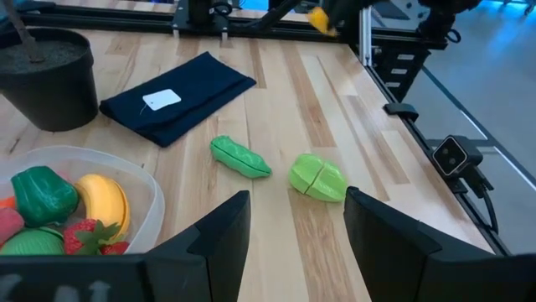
fingertips to the green pepper at (42,195):
255 millimetres.
forward gap from the gripper tips along the gripper's axis to the yellow banana at (103,201):
134 millimetres.
the yellow banana at (103,201) lateral position vs fingertips:
174 millimetres left.
